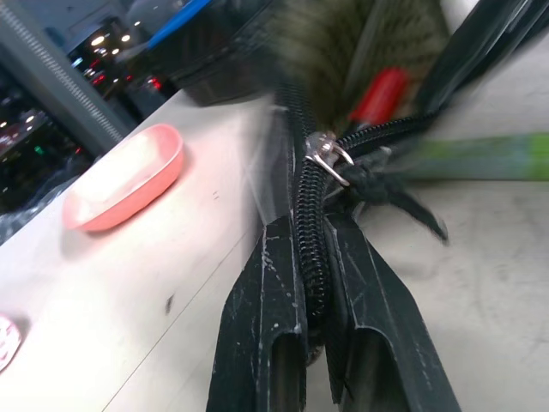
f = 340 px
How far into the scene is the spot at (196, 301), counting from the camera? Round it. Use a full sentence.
In this image, the depth of the spot at (196, 301) is roughly 23 cm.
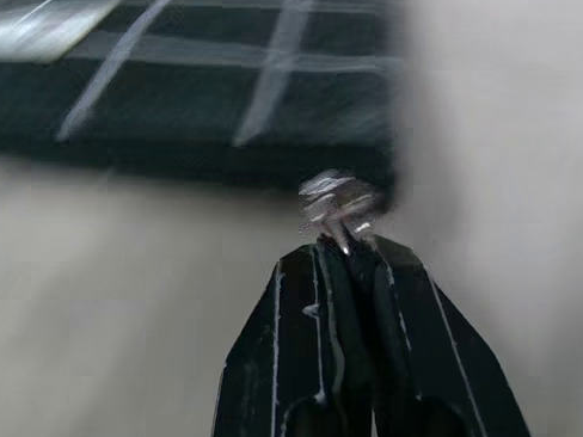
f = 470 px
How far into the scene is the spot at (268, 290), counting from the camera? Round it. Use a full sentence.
In this image, the depth of the spot at (268, 290) is roughly 7 cm.
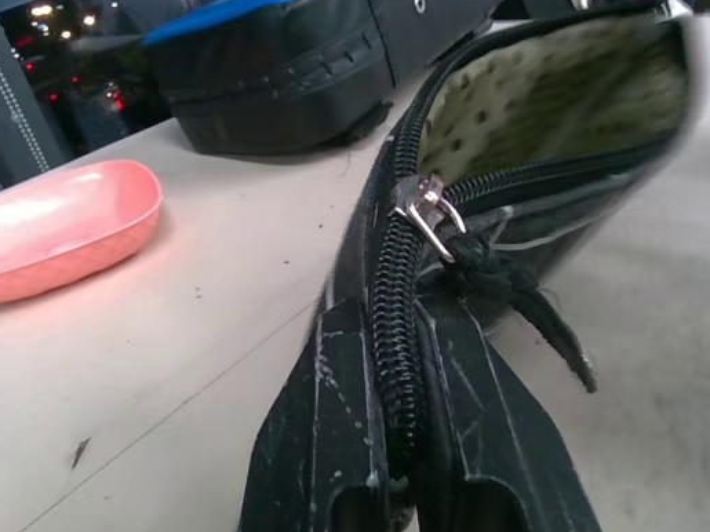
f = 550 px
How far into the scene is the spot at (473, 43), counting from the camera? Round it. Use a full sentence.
In this image, the depth of the spot at (473, 43) is roughly 14 cm.
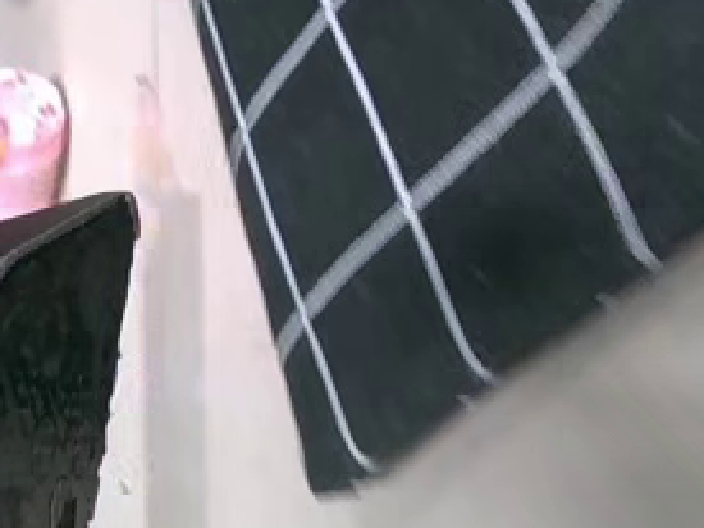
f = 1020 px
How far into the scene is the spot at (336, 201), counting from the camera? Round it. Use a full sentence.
In this image, the depth of the spot at (336, 201) is roughly 17 cm.
